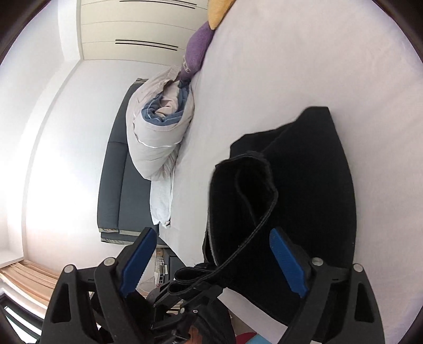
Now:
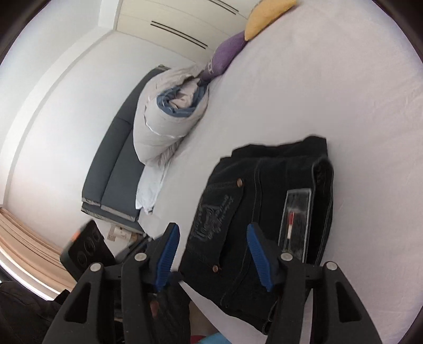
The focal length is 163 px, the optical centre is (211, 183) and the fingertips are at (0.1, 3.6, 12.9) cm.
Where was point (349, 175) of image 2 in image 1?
[366, 144]
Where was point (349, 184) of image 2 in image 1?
[369, 155]
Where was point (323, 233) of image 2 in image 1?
[350, 222]
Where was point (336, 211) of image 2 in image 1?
[359, 191]
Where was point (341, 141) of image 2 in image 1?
[346, 105]
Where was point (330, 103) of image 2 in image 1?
[320, 66]
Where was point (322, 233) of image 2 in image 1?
[348, 223]
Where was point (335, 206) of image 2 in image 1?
[358, 185]
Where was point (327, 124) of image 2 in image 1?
[325, 90]
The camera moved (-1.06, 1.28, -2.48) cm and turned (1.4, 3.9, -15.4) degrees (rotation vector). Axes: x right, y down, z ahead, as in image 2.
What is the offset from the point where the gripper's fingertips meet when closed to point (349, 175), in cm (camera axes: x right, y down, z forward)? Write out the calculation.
In image 1: (366, 144)
Lens distortion: too large to triangulate
Estimated depth ~ 12.3 cm
Right of the camera ~ 14.3 cm
Down from the camera ~ -0.9 cm
Offset = (right, down, depth) - fingertips = (14.3, -0.9, 12.3) - (0.1, 3.6, 12.9) = (14.2, -4.5, -0.6) cm
Between the fingers? no
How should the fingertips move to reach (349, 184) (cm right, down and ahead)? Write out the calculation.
In image 1: (369, 155)
Lens distortion: too large to triangulate
Estimated depth ~ 12.0 cm
Right of the camera ~ 14.0 cm
Down from the camera ~ 0.1 cm
Offset = (right, down, depth) - fingertips = (14.0, 0.1, 12.0) - (0.1, 3.6, 12.9) = (13.9, -3.5, -0.9) cm
Between the fingers? no
